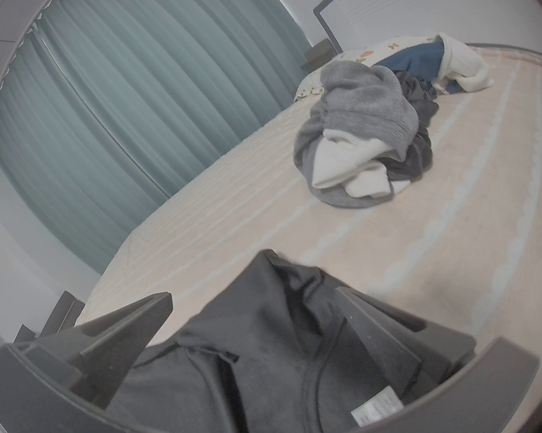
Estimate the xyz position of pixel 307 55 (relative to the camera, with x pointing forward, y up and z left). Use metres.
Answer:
(1.069, 1.240, -0.323)

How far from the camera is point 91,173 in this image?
1.074 m

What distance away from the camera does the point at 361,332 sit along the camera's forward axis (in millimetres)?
70

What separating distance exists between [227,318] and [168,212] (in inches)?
31.01

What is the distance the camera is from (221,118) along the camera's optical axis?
3.867ft

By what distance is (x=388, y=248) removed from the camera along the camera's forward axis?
153 mm

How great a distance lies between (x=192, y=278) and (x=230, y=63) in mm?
1395

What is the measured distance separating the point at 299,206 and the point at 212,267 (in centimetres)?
17.2

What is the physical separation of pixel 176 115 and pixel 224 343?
56.40 inches

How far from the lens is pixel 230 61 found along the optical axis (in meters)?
0.974

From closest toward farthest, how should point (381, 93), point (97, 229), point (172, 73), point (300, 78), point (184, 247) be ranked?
point (381, 93) < point (184, 247) < point (172, 73) < point (300, 78) < point (97, 229)

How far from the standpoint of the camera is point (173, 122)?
43.22 inches

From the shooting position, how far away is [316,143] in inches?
9.68

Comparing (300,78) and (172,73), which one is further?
(300,78)

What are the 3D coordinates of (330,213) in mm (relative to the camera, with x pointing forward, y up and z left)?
(226, 4, -76)

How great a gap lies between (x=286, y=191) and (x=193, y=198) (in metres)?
0.507

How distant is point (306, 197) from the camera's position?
10.82 inches

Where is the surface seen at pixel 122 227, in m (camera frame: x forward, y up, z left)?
(1.427, -0.133, 1.493)

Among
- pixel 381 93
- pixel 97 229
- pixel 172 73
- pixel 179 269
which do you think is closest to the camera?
pixel 381 93

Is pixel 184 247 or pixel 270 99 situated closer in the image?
pixel 184 247

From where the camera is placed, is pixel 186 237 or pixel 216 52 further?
pixel 216 52

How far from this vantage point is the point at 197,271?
0.959 feet

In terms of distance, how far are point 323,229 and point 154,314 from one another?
0.191 metres
